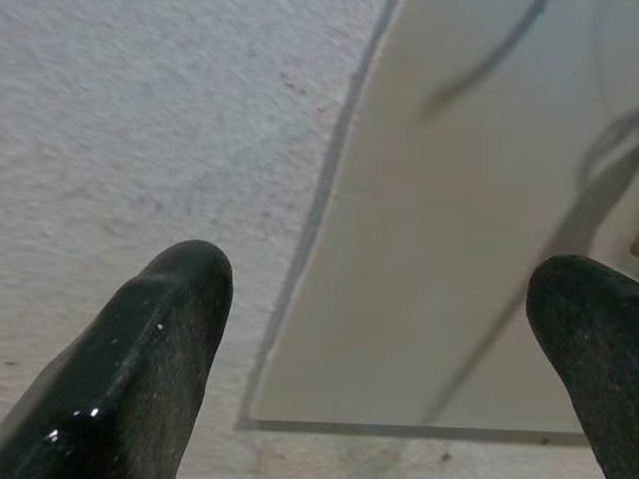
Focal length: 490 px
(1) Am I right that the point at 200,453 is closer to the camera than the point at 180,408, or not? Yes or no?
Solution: No
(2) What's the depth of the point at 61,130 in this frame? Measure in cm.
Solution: I'd say 13 cm.
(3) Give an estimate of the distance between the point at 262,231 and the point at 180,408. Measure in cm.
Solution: roughly 8 cm
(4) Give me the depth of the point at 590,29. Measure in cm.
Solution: It's roughly 15 cm from the lens.
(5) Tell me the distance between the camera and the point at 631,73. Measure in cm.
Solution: The point at 631,73 sits about 16 cm away.
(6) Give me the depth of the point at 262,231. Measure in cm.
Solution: Around 15 cm.
